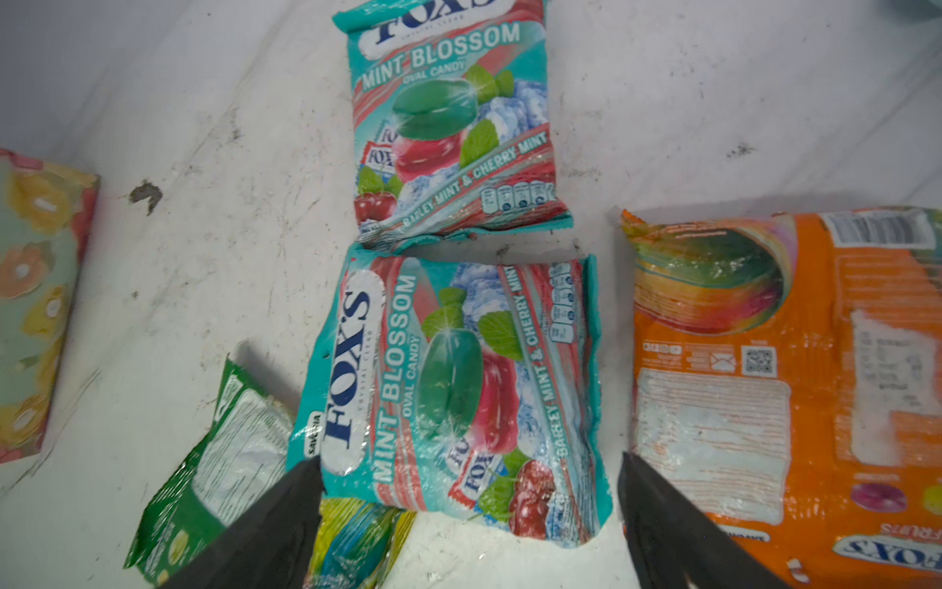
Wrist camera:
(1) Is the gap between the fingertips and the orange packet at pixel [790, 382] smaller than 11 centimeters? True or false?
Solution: false
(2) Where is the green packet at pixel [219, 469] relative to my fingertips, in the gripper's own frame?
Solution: left 14.2 centimeters, then down 8.4 centimeters, then forward 6.2 centimeters
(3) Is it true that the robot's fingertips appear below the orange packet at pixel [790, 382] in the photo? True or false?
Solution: true
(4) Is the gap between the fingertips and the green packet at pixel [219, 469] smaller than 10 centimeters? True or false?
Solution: false
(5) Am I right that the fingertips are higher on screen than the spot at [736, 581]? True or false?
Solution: true
